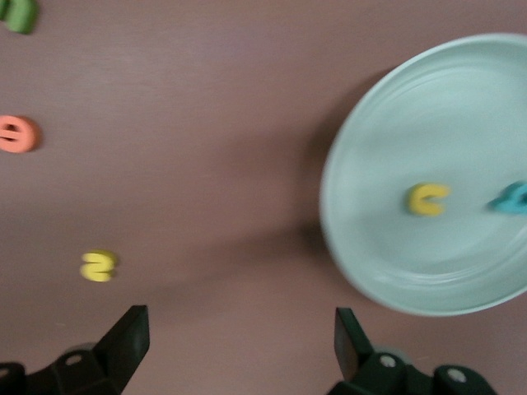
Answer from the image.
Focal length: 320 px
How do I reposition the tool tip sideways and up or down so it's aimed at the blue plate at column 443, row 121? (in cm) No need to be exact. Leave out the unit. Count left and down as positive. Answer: (-14, -11)
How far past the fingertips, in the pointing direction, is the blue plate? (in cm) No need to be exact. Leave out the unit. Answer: 7
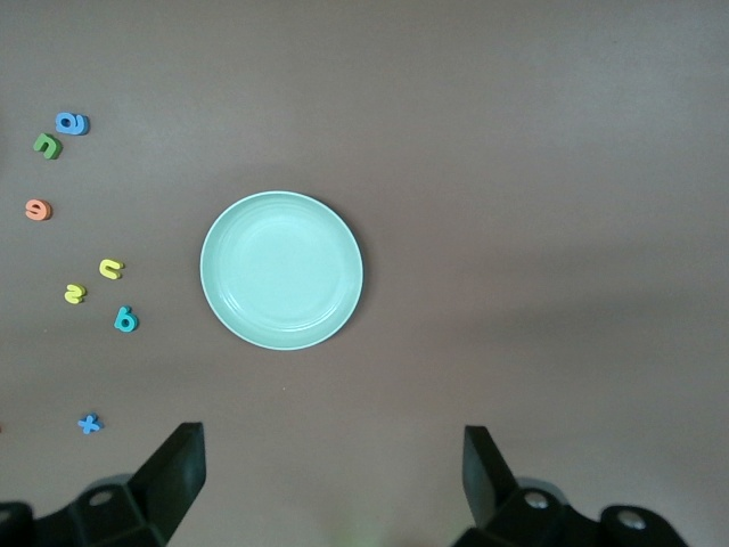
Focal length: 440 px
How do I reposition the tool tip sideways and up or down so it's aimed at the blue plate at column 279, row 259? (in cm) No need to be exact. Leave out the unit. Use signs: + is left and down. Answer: (10, -3)
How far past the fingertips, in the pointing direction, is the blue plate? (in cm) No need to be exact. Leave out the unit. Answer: 40
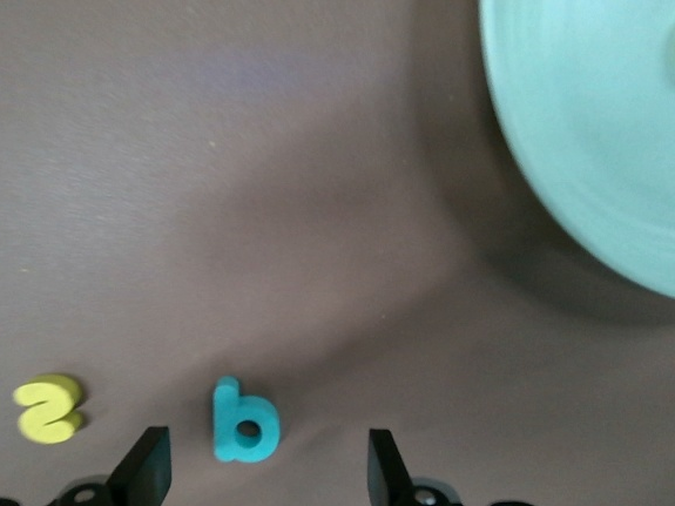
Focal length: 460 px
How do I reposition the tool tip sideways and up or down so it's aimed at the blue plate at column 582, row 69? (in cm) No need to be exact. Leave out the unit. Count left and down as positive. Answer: (-10, -13)
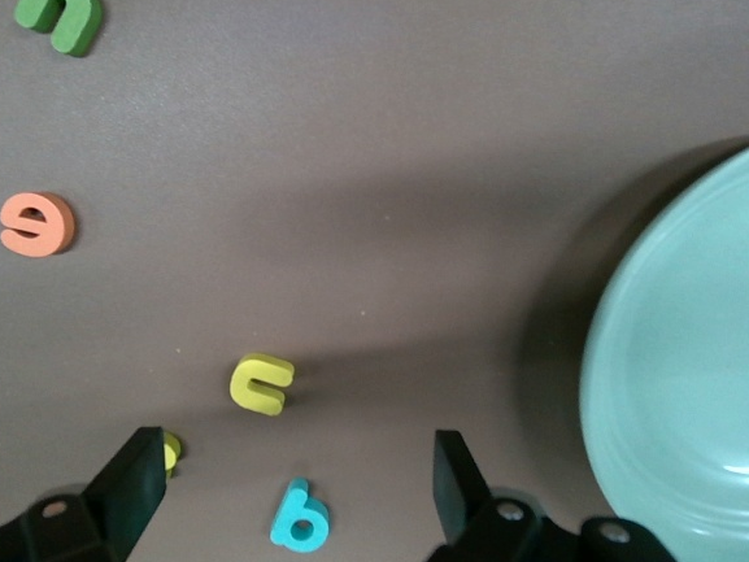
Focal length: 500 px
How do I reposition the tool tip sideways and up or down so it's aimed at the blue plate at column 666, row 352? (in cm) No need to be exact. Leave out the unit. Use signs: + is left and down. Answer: (-15, -2)
